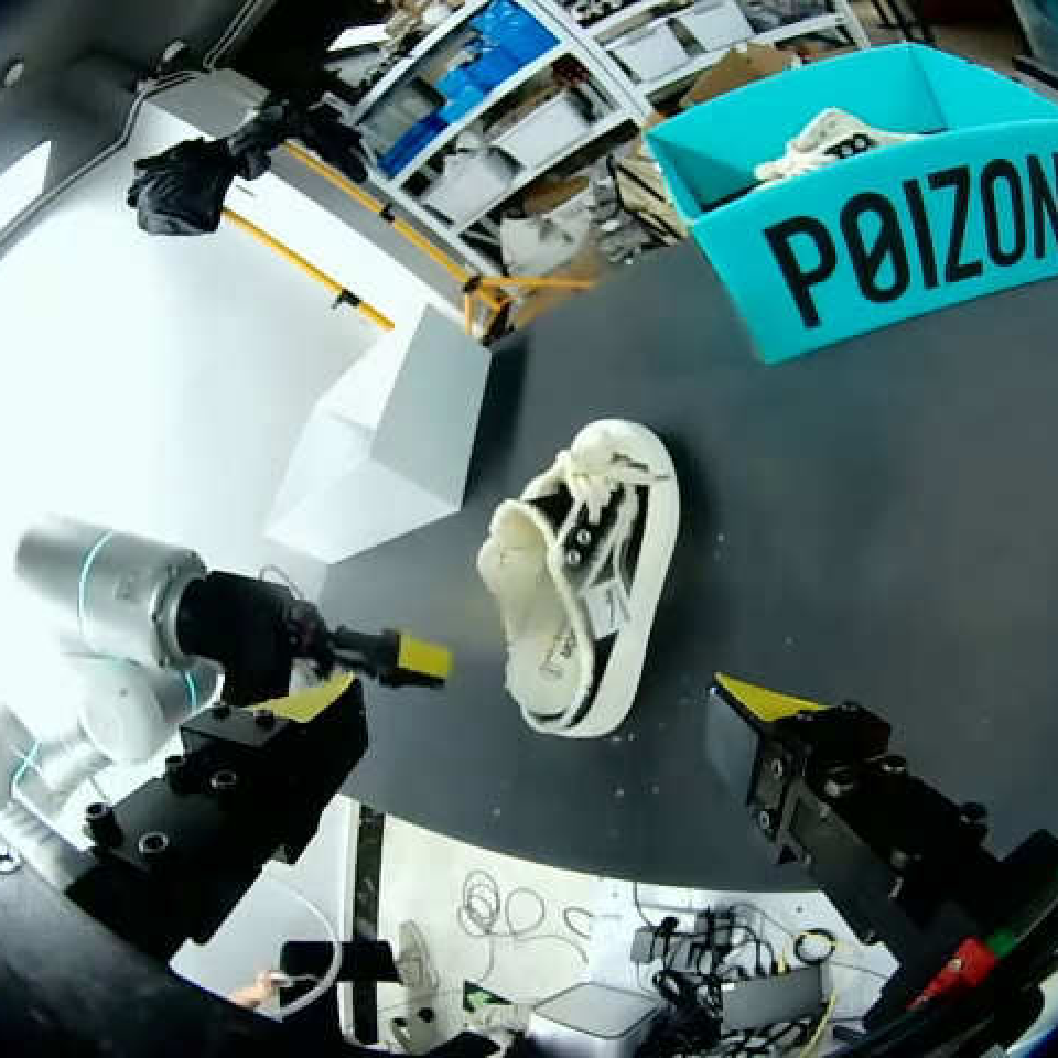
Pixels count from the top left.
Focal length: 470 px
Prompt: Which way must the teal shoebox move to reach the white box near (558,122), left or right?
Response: Left.

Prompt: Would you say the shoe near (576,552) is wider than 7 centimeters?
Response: Yes.

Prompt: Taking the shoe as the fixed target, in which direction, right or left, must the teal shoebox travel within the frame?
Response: Left.

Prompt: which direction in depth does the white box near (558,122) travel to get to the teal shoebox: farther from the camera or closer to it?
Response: Closer.

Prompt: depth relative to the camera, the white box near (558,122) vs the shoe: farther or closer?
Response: Farther.

